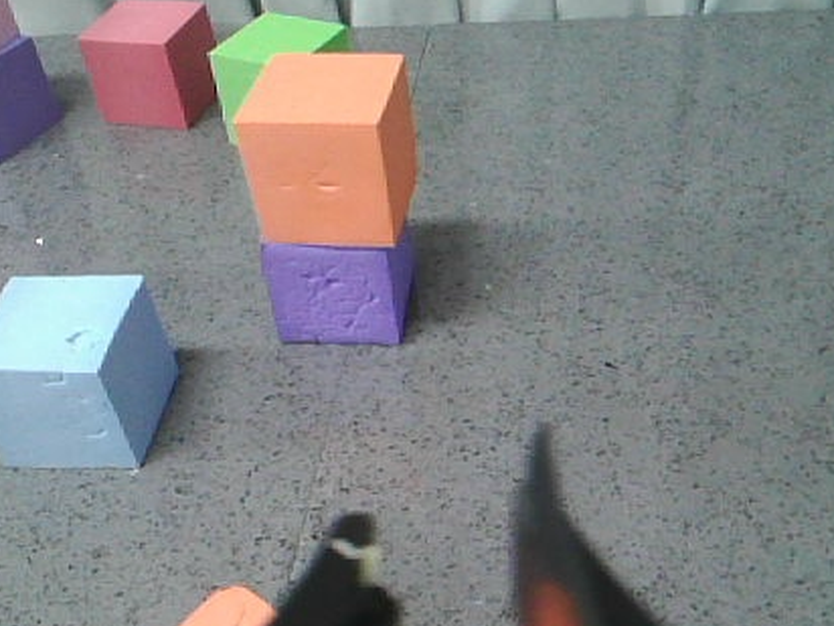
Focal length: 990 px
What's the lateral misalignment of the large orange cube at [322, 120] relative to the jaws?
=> 48 millimetres left
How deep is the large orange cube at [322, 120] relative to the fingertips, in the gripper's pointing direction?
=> ~301 millimetres
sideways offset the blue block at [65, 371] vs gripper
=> 149 millimetres left
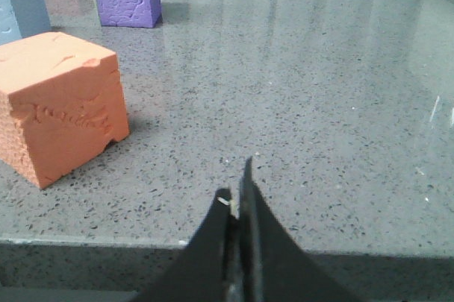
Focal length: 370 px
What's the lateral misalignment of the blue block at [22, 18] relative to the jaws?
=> 198 millimetres left
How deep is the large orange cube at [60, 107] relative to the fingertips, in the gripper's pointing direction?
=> ~84 millimetres
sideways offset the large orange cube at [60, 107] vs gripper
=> 93 millimetres left
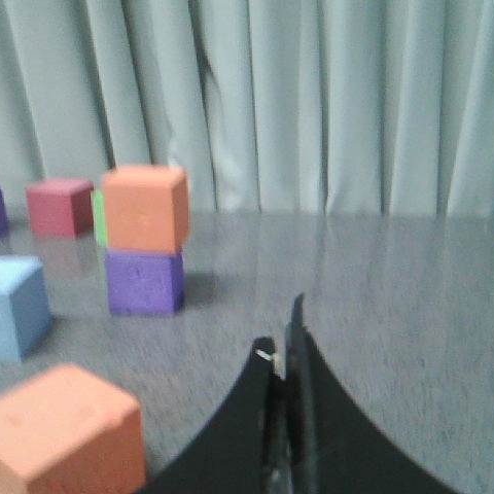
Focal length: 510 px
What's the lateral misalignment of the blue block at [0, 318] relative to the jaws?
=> 212 millimetres left
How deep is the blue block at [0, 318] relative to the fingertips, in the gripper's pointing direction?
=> ~241 millimetres
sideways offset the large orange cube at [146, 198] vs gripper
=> 115 millimetres left
